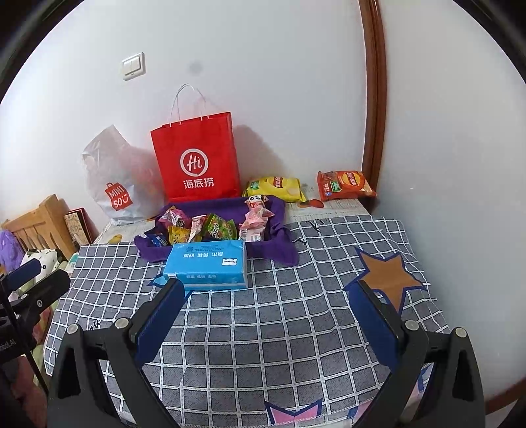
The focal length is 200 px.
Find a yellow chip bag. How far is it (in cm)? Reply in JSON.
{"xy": [287, 189], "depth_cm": 61.1}
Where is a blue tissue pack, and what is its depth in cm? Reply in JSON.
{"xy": [205, 266], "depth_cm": 34.5}
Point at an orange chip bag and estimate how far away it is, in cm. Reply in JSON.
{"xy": [335, 184], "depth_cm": 62.0}
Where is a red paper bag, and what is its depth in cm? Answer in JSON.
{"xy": [194, 150], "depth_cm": 50.2}
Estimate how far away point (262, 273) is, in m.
0.401
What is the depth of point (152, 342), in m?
0.067
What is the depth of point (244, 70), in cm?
48.4
